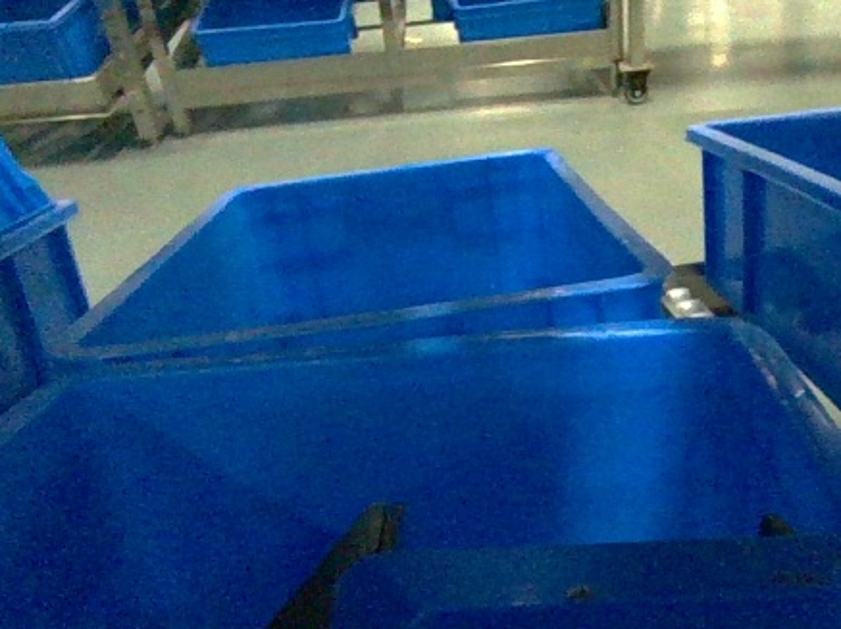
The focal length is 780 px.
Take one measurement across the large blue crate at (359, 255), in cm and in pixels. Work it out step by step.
Real span ≈ 34.5 cm
Opposite edges: (134, 275), (634, 231)
Apparent span = √((634 − 134)² + (275 − 231)²) = 502 px
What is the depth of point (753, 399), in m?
0.320
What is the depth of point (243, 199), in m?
0.758
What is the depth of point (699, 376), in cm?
35.6
